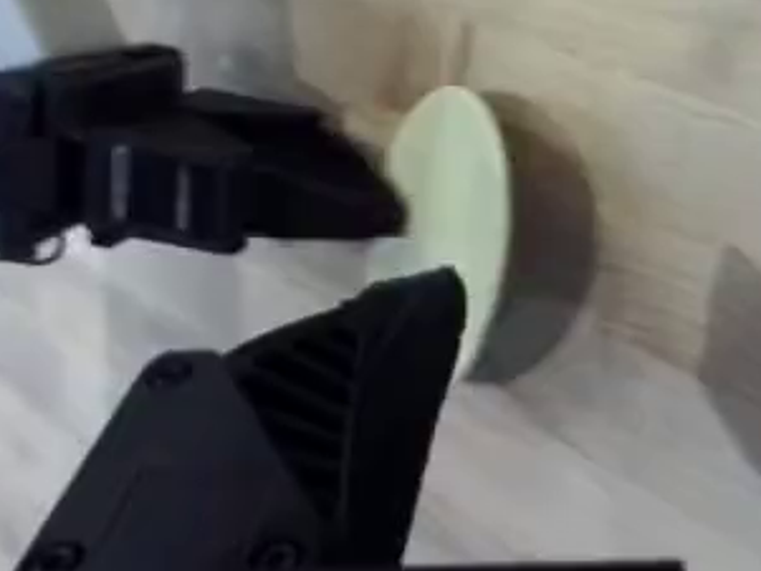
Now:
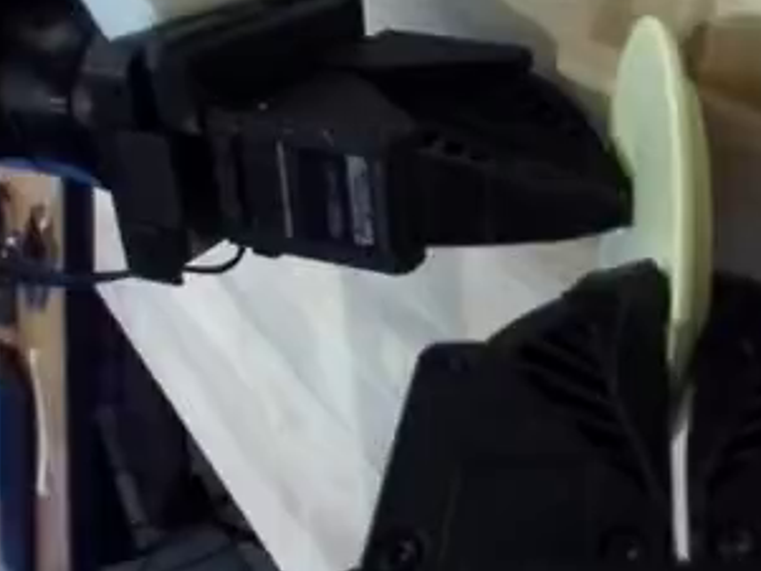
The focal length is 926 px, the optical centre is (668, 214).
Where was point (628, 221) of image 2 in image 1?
[402, 234]
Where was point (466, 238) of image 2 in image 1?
[279, 226]
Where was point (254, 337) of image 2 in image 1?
out of view
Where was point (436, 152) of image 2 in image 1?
[265, 161]
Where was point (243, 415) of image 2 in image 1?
out of view
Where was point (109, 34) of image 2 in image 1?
out of view
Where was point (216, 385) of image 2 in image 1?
out of view
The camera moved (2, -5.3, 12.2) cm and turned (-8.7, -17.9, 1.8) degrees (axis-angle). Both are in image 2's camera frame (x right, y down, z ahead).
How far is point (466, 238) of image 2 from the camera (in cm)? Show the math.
In image 1: (279, 226)
Lens distortion: small
Without the rotation = (279, 226) rotated by (8.7, 17.9, -1.8) degrees = (586, 95)
Disparity in y = 95 − 238 = -143 px
Pixels from centre = 95 − 214 = -119 px
Depth = (focal length × move down − pixels from centre × move ahead) / disparity = (926 × (-5.3) − (-119) × 12.2) / (-143) = (-4907.8 − (-1451.8)) / (-143) = -3456 / (-143) = 24.2 cm
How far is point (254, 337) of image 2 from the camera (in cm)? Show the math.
In image 1: out of view, so can't triangulate
Estimated depth ≈ 50.5 cm
